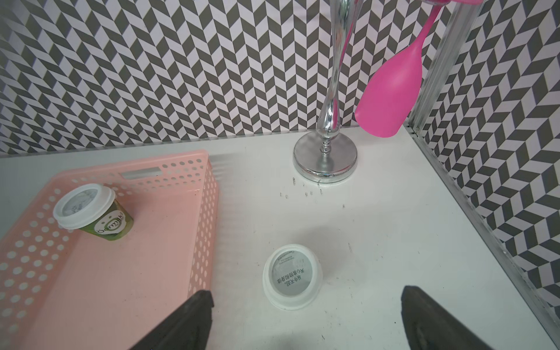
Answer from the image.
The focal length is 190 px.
Find the distance between the salmon-pink basket at (88, 290) and the camera. Answer in cm. A rough figure will do.
Answer:
roughly 29 cm
Find the distance between the yogurt tub at (90, 210) and the camera. Answer in cm. A rough figure will do.
Answer:
roughly 29 cm
Find the distance between the chrome stand at (325, 153) and the camera. Answer in cm. A rough figure will do.
Answer:
roughly 43 cm
